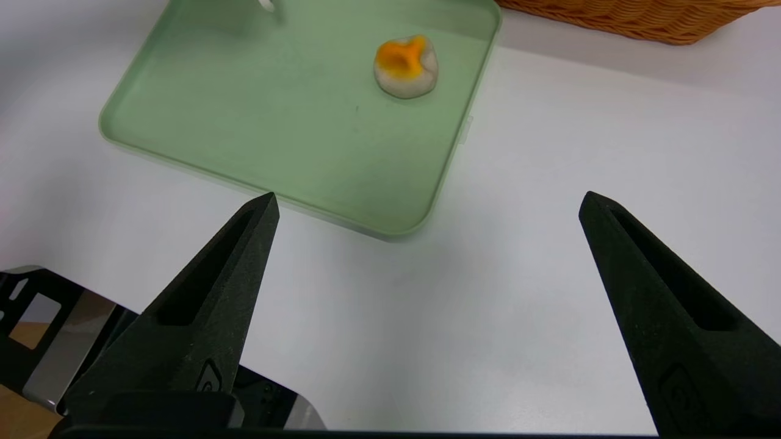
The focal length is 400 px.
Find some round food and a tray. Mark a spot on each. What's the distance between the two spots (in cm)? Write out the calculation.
Round food: pixel (405, 60), depth ≈ 35.0 cm
Tray: pixel (248, 99), depth ≈ 41.6 cm
Gap across the image ≈ 16.5 cm
Depth gap = 41.6 - 35.0 = 6.6 cm
Straight-line distance = √(gap across the image² + depth gap²) = √(16.5² + 6.6²) = 17.8 cm
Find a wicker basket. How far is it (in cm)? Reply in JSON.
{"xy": [676, 22], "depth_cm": 33.4}
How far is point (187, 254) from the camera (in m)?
0.374
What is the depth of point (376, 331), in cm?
32.6
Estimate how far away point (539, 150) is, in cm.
35.3
